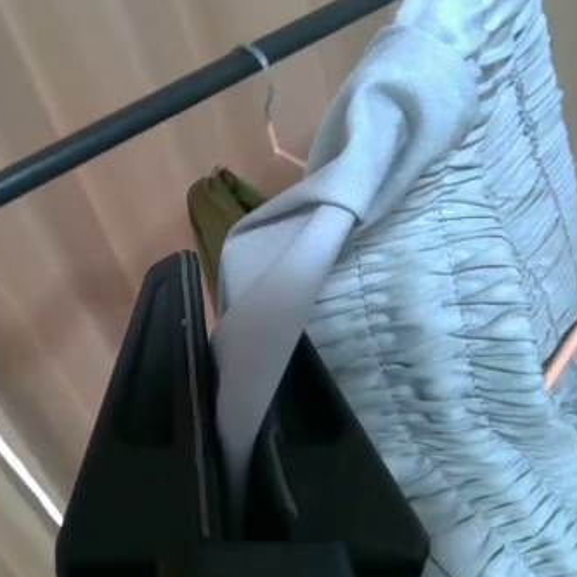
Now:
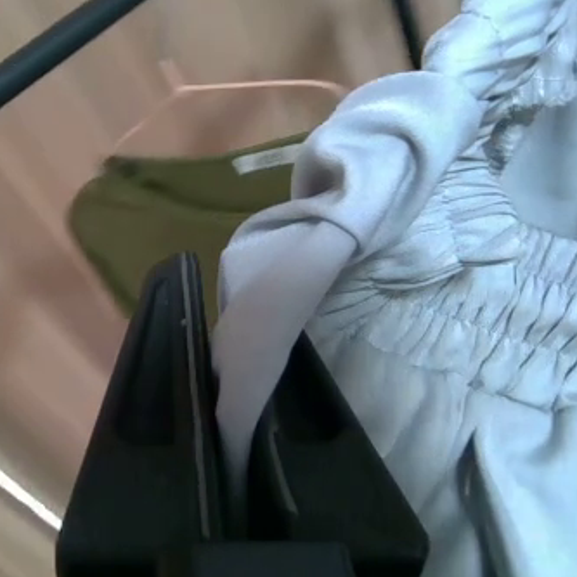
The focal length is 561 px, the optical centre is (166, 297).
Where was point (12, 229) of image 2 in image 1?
[79, 239]
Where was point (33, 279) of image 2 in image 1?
[88, 288]
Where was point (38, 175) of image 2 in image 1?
[112, 194]
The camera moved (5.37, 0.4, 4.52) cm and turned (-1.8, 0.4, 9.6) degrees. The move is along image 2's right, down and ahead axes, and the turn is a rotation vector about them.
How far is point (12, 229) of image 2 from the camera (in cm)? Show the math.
Match in image 1: (79, 239)
Lens distortion: small
Corrected for the turn = (79, 239) rotated by (1.8, -0.4, -9.6) degrees = (65, 237)
Disparity in x = 65 - 12 = 53 px
Pixels from centre = 65 - 166 = -101 px
Depth = (focal length * move right - pixels from centre * move ahead) / disparity = (561 * 5.37 - (-101) * 4.52) / 53 = (3012.57 - (-456.52)) / 53 = 3469.09 / 53 = 65.5 cm
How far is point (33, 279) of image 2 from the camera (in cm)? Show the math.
Match in image 1: (88, 288)
Lens distortion: small
Corrected for the turn = (88, 288) rotated by (1.8, -0.4, -9.6) degrees = (82, 284)
Disparity in x = 82 - 33 = 49 px
Pixels from centre = 82 - 166 = -84 px
Depth = (focal length * move right - pixels from centre * move ahead) / disparity = (561 * 5.37 - (-84) * 4.52) / 49 = (3012.57 - (-379.68)) / 49 = 3392.25 / 49 = 69.2 cm
